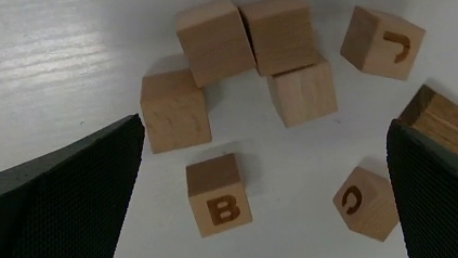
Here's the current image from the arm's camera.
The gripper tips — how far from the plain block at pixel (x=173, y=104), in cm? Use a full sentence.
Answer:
The plain block at pixel (x=173, y=104) lies roughly 6.8 centimeters from the fingertips.
